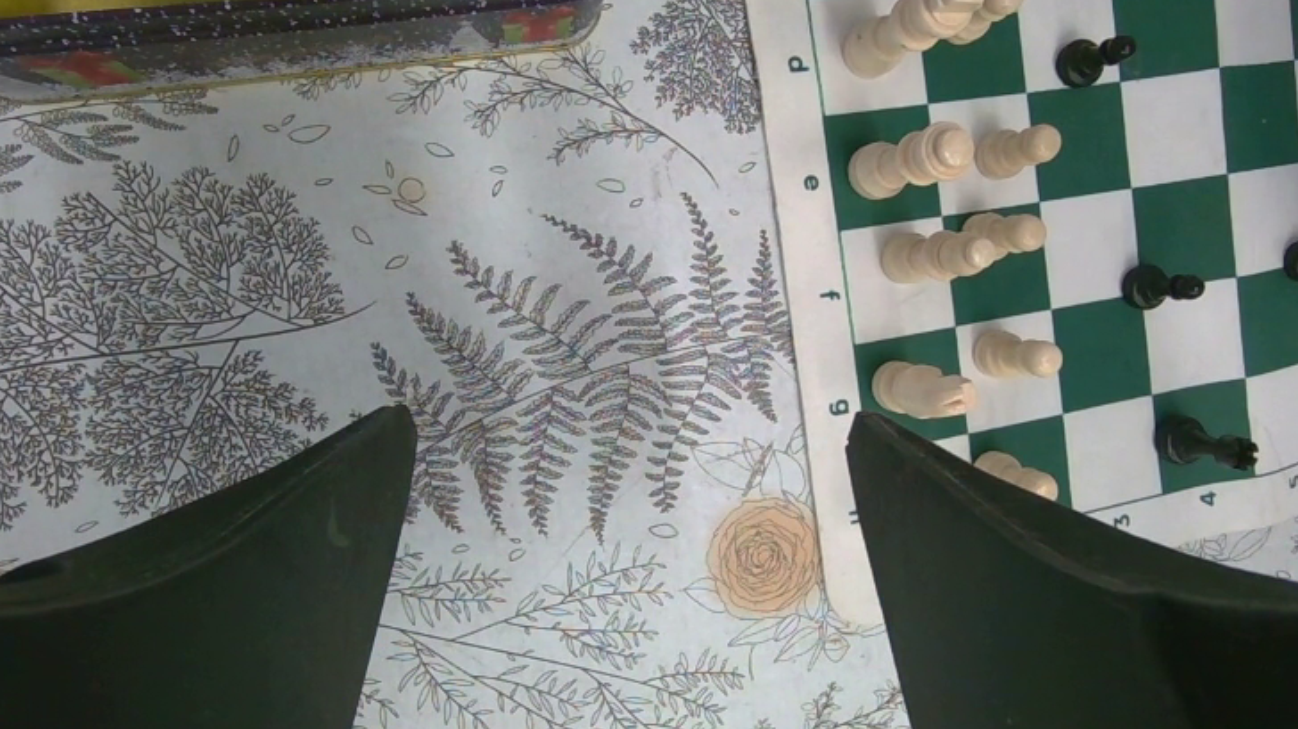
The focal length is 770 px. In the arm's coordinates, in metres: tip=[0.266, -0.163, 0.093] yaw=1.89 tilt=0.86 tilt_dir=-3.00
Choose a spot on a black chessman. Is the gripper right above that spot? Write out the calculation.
Black chessman: pixel (1184, 442)
Spot straight below the gripper: (582, 383)
Gap right in the image ≈ 0.213 m
Gap up in the image ≈ -0.025 m
Image right, in the arm's axes = (cos(yaw), sin(yaw)) = (cos(1.89), sin(1.89)) = (-0.314, 0.949)
Image up, in the arm's axes = (-sin(yaw), cos(yaw)) = (-0.949, -0.314)
Move = gap right · image right + gap up · image up = 0.213 · (-0.314, 0.949) + (-0.025) · (-0.949, -0.314) = (-0.043, 0.210) m
Goal = tip + move = (0.266, -0.163) + (-0.043, 0.210) = (0.223, 0.047) m
Distance to move = √((-0.043)² + 0.210²) = 0.214 m
Lined up (within 0.02 m)? 0.214 ≥ 0.02, so no
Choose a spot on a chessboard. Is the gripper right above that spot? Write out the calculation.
Chessboard: pixel (1227, 157)
Spot straight below the gripper: (582, 383)
Gap right in the image ≈ 0.231 m
Gap up in the image ≈ 0.076 m
Image right, in the arm's axes = (cos(yaw), sin(yaw)) = (cos(1.89), sin(1.89)) = (-0.314, 0.949)
Image up, in the arm's axes = (-sin(yaw), cos(yaw)) = (-0.949, -0.314)
Move = gap right · image right + gap up · image up = 0.231 · (-0.314, 0.949) + 0.076 · (-0.949, -0.314) = (-0.145, 0.195) m
Goal = tip + move = (0.266, -0.163) + (-0.145, 0.195) = (0.121, 0.032) m
Distance to move = √((-0.145)² + 0.195²) = 0.243 m
Lined up (within 0.02 m)? 0.243 ≥ 0.02, so no
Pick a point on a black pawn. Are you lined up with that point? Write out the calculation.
Black pawn: pixel (1084, 56)
Spot straight below the gripper: (582, 383)
Gap right in the image ≈ 0.166 m
Gap up in the image ≈ 0.106 m
Image right, in the arm's axes = (cos(yaw), sin(yaw)) = (cos(1.89), sin(1.89)) = (-0.314, 0.949)
Image up, in the arm's axes = (-sin(yaw), cos(yaw)) = (-0.949, -0.314)
Move = gap right · image right + gap up · image up = 0.166 · (-0.314, 0.949) + 0.106 · (-0.949, -0.314) = (-0.153, 0.124) m
Goal = tip + move = (0.266, -0.163) + (-0.153, 0.124) = (0.113, -0.039) m
Distance to move = √((-0.153)² + 0.124²) = 0.197 m
Lined up (within 0.02 m)? 0.197 ≥ 0.02, so no
